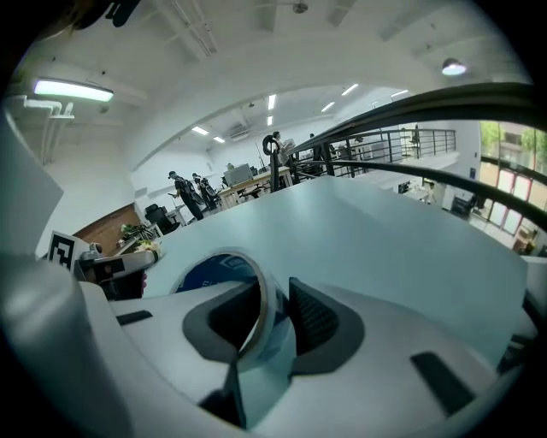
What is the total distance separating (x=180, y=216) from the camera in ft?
12.223

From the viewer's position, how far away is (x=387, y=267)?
13.5cm

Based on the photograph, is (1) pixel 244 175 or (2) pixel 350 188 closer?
(2) pixel 350 188

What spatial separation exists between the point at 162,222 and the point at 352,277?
3784 mm

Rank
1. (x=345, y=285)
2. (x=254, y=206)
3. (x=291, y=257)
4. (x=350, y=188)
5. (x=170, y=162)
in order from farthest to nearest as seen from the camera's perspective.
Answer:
(x=170, y=162)
(x=254, y=206)
(x=350, y=188)
(x=291, y=257)
(x=345, y=285)

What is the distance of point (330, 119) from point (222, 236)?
7351mm

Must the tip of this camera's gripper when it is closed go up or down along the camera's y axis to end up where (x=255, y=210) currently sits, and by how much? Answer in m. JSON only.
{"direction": "up", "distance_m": 0.077}

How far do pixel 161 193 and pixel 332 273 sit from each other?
500.1cm

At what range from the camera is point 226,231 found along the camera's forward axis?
1.407ft

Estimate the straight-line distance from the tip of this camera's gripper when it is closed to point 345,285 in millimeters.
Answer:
111

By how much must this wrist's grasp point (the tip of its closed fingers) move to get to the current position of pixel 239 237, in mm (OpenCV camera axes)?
(-90, 5, 252)

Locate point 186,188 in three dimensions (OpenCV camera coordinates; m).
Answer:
(-2.417, -0.784, 3.164)

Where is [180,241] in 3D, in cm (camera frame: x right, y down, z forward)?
(-40.7, 10.9, 49.1)

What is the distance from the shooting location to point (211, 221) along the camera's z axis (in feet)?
1.987

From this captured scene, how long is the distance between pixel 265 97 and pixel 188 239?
2646 millimetres

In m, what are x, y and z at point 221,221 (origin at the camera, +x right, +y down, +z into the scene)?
(-0.230, 0.019, 0.549)

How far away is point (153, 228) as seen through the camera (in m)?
2.095

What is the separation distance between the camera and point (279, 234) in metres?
0.303

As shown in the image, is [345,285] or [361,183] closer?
[345,285]

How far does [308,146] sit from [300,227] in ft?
3.979

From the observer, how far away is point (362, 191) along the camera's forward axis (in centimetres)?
36.1

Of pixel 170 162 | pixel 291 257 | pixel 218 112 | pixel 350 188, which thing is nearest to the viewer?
pixel 291 257

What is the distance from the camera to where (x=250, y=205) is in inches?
24.13

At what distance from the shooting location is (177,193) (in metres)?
3.025

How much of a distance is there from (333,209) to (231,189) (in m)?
1.841

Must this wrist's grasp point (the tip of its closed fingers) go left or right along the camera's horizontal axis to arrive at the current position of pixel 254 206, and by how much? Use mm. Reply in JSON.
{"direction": "left", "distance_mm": 81}

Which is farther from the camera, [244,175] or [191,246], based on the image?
[244,175]
